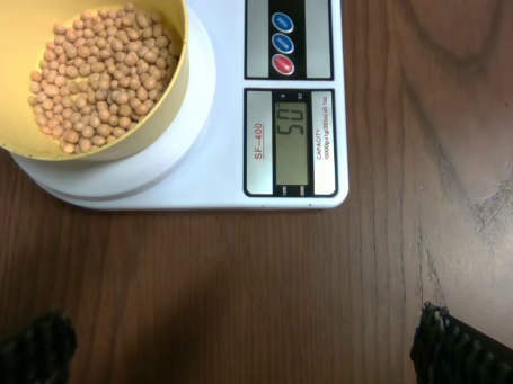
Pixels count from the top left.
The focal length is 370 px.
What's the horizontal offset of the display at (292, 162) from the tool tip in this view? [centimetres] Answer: 2.7cm right
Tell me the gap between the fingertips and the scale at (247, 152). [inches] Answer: 5.4in
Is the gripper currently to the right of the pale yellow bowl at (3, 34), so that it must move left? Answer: yes
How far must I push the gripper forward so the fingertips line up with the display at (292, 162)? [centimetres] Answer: 13.2cm
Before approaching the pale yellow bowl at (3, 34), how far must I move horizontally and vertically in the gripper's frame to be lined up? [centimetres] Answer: 13.0cm left / 6.8cm up
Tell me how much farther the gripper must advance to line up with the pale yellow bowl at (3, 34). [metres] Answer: 0.144m
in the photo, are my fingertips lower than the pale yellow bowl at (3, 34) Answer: yes
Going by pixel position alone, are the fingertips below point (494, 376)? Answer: no
